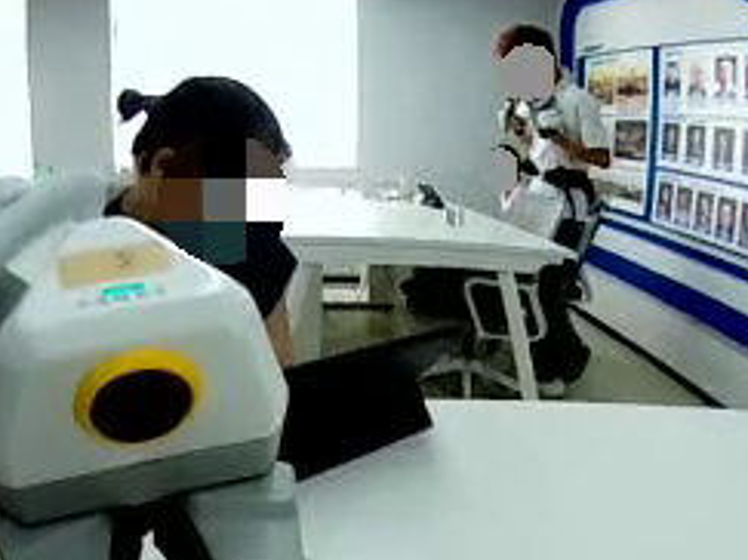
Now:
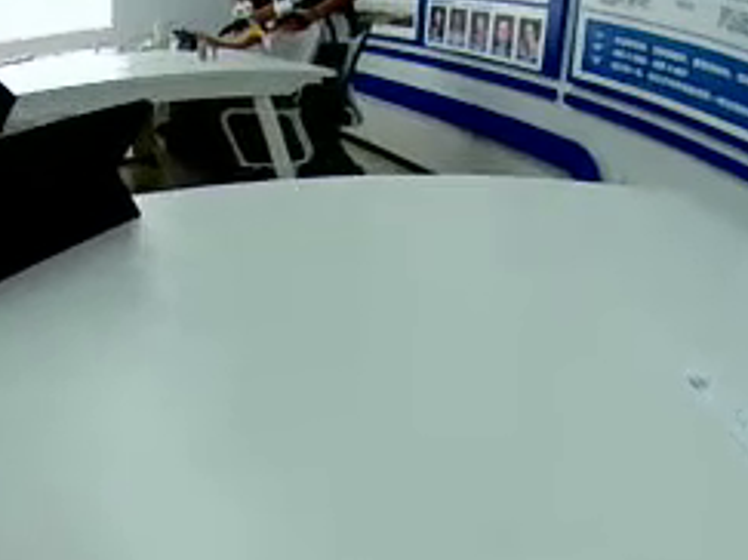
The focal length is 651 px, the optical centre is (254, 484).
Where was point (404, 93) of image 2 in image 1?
[632, 271]
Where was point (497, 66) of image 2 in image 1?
[719, 251]
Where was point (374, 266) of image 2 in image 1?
[633, 515]
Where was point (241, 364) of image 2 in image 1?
out of view
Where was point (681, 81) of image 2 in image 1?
out of view
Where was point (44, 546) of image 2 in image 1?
out of view
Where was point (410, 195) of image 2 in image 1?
[660, 431]
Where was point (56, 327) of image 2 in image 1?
[370, 540]
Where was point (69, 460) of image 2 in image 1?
out of view
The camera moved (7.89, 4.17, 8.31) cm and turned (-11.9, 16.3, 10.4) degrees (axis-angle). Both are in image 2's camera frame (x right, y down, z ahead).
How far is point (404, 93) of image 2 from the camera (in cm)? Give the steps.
Same point in image 1: (632, 271)
Lens distortion: too large to triangulate
Depth ≈ 328.6 cm
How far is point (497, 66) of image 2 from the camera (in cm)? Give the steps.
Same point in image 1: (719, 251)
Lens distortion: too large to triangulate
Depth ≈ 250.6 cm
